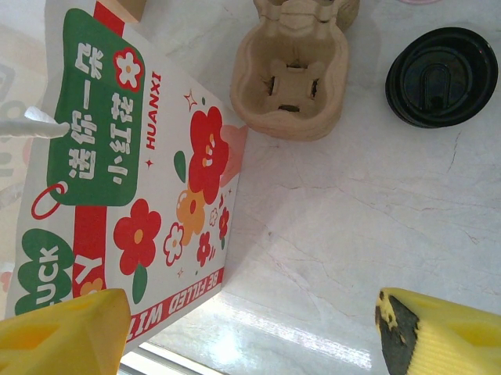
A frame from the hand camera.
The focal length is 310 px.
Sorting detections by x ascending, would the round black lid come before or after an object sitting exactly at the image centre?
after
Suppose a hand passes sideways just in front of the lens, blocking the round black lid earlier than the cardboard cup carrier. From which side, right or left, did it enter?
right
